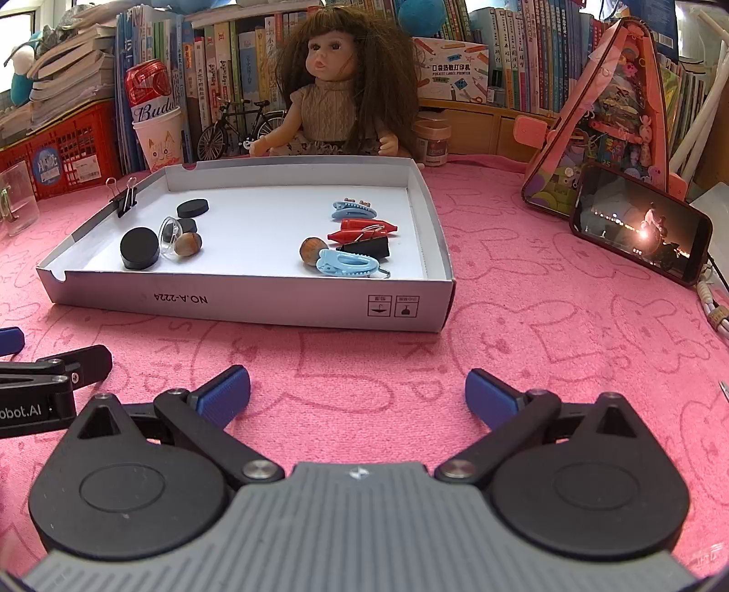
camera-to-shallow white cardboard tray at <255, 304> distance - 178 mm
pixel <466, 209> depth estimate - 328 mm
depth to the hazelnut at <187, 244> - 236 mm
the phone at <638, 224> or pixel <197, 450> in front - pixel <197, 450>
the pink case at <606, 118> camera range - 253 mm
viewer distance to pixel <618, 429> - 65 mm
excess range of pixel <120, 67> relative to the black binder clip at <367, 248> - 122 mm
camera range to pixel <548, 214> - 335 mm
